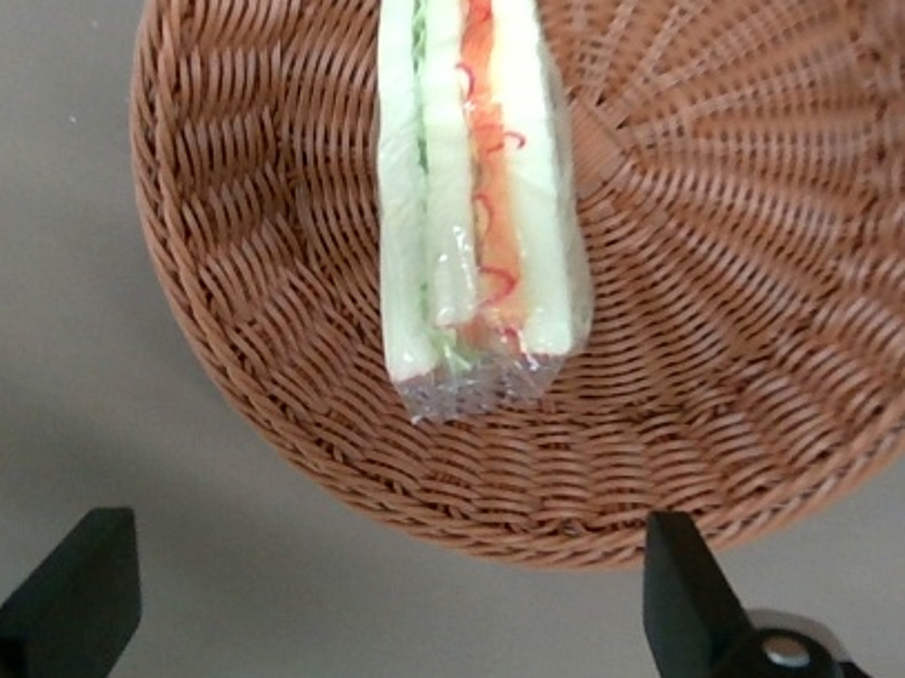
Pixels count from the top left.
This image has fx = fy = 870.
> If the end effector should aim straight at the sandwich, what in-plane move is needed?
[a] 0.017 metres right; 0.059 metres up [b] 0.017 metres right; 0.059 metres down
a
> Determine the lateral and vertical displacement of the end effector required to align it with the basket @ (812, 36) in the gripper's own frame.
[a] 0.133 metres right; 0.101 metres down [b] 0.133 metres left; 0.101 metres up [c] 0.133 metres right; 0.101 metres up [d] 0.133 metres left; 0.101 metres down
c
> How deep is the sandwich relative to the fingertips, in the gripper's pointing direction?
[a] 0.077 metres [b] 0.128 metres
a
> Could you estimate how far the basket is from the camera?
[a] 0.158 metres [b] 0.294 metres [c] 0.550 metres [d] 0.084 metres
b
